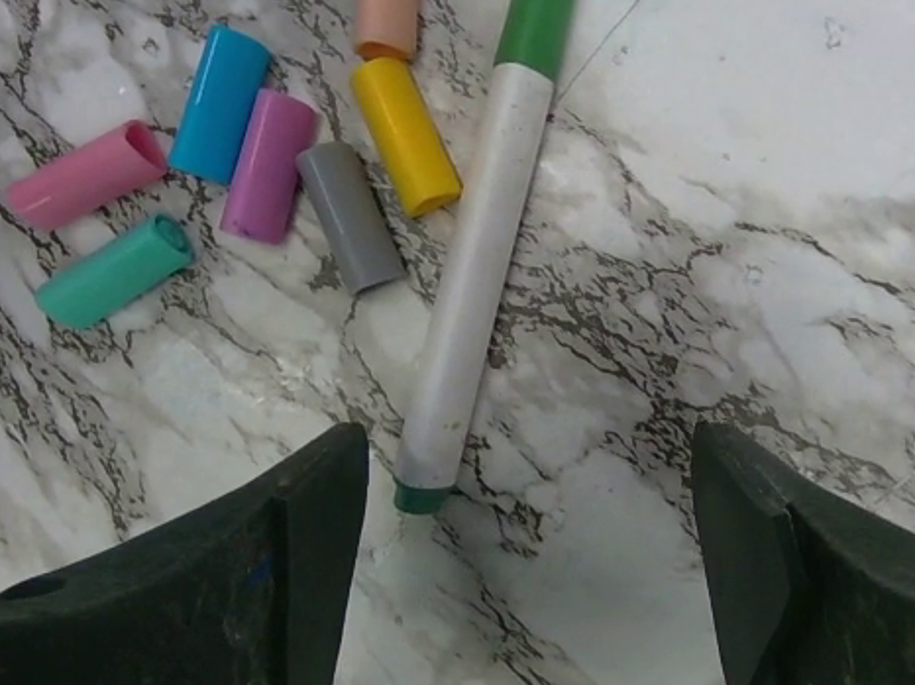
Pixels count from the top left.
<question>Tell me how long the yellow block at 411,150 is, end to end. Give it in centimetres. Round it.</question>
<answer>My estimate is 3 centimetres.</answer>
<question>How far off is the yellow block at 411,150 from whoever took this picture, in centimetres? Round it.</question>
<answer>Depth: 15 centimetres.</answer>
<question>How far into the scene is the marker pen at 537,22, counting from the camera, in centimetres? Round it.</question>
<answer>I'd say 15 centimetres.</answer>
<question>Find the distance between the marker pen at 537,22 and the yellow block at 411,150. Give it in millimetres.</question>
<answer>approx 35 millimetres</answer>
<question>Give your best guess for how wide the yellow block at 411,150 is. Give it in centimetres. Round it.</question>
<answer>About 1 centimetre, judging by the image.</answer>
